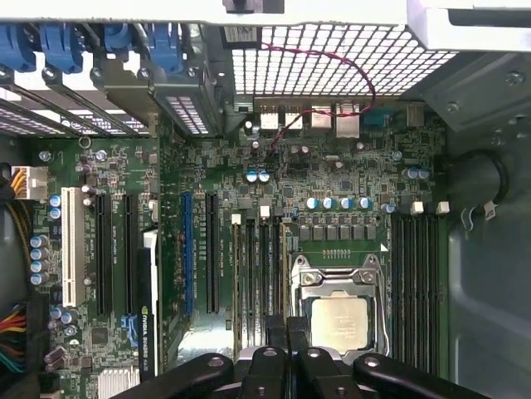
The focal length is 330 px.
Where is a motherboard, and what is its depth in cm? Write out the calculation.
Position in the image: (262, 232)
Edge pixels: (36, 272), (434, 213)
Size in pixels = √((434 - 36)² + (272 - 213)²) = 402 px
Real size ≈ 30.0 cm
Distance from the camera = focal length × real size / size in pixels = 330 × 30.0 / 402 = 24.6 cm
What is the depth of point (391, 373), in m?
0.095
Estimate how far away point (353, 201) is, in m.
0.258
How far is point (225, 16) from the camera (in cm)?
10.4
